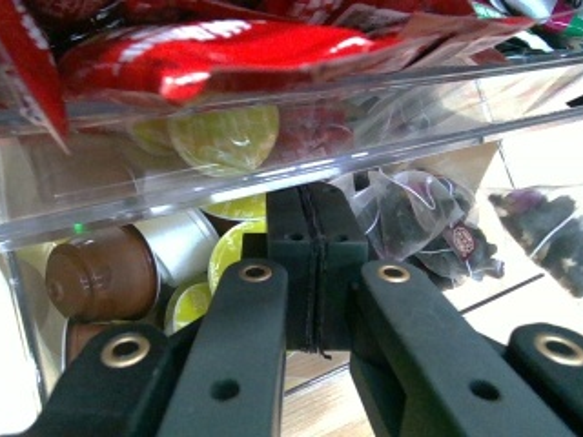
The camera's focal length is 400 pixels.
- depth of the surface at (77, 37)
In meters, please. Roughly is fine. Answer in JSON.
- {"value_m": 0.07}
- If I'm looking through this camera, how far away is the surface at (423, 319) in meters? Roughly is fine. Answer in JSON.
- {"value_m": 0.07}
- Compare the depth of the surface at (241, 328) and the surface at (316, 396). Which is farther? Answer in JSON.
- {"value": "surface at (316, 396)"}
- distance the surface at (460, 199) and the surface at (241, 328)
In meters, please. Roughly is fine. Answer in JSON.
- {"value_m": 0.22}
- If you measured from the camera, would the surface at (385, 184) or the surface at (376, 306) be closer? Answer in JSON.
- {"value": "surface at (376, 306)"}
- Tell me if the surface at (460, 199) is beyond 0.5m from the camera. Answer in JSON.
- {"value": false}
